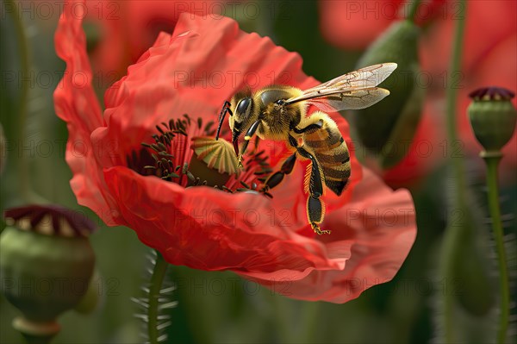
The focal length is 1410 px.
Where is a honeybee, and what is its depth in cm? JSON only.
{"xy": [305, 128], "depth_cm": 16.5}
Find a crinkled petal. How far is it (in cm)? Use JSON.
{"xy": [212, 228], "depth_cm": 14.6}
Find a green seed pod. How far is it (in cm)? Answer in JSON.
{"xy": [401, 101], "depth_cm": 17.8}
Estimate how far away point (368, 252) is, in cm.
16.3
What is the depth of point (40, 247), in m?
0.143
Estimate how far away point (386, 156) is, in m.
0.183
